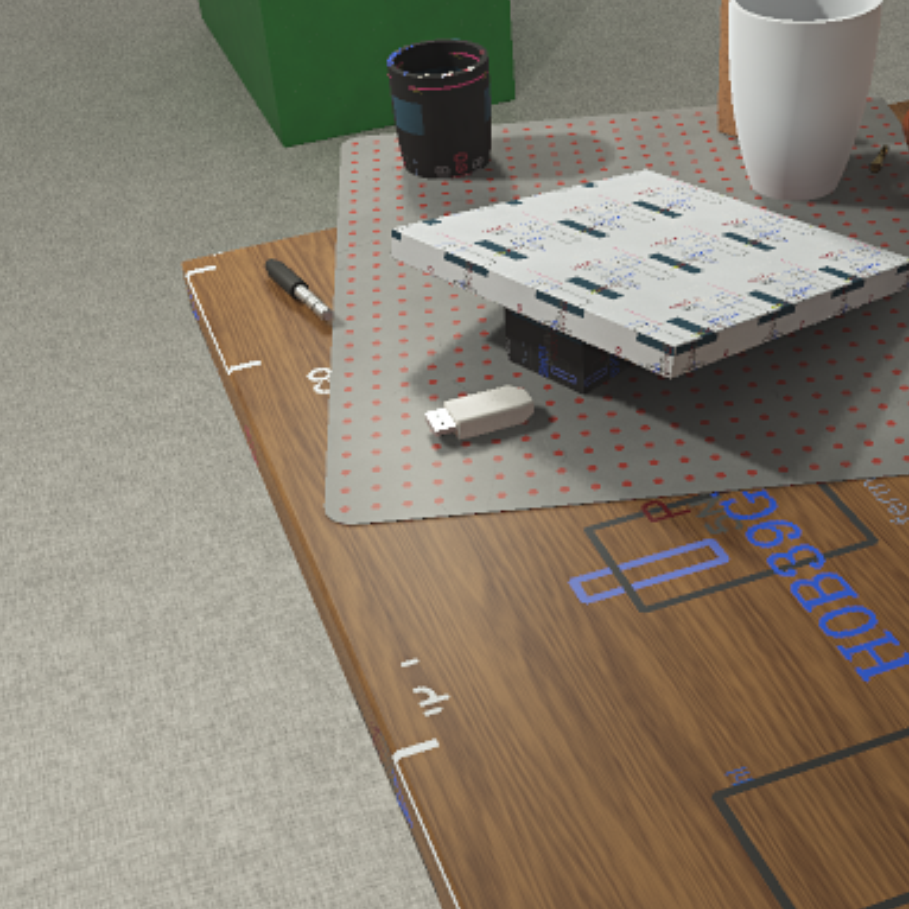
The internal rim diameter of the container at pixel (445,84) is 4.7 cm.
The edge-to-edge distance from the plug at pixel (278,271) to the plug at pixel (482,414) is 10.0 cm.
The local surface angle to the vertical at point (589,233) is 78 deg.
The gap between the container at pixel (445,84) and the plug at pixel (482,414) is 22.1 cm.
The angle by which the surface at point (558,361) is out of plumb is 0 deg.
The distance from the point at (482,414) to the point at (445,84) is 24.5 cm.
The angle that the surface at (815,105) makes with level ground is 84 deg.
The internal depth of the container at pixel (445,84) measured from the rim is 5.5 cm.
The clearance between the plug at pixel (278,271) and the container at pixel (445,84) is 11.7 cm.
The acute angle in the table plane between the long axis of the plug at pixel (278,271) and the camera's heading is 27 deg.
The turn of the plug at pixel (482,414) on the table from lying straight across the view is 19 deg.
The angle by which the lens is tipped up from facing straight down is 55 deg.
